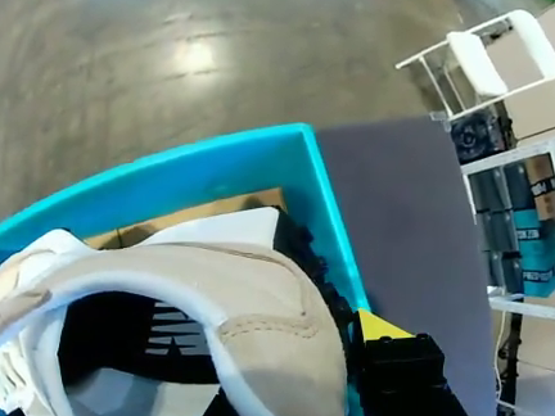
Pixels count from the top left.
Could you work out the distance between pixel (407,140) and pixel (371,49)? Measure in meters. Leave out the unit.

1.303

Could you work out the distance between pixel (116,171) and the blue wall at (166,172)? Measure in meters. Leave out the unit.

0.041

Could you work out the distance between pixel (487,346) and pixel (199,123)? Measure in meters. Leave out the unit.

1.239

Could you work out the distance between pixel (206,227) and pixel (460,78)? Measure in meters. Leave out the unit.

2.091

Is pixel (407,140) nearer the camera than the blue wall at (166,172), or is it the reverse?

blue wall at (166,172)

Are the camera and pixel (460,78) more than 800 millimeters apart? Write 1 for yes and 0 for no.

1

